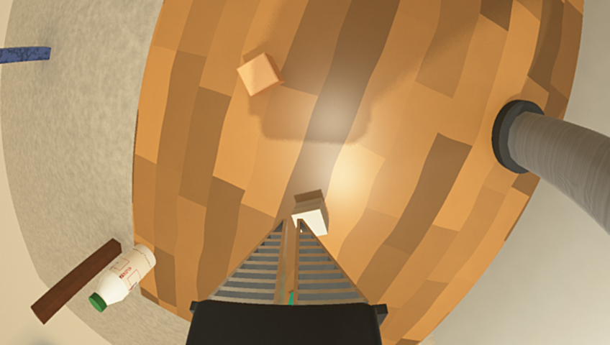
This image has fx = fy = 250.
The bottle lies ahead of the gripper tips, along the gripper axis, by 1.5 inches.
The camera is separated from the cube at (312, 215) by 10.4 inches.
The distance separating the cube at (260, 75) from the fingertips is 5.7 inches.
To be level with point (133, 279), the gripper must still advance 1.9 inches.
Point (181, 300) lies ahead of the gripper tips, along the gripper axis, by 3.1 inches.
In this image, the cube at (312, 215) sits on the gripper's right.
The side of the gripper that point (133, 279) is on is the left.
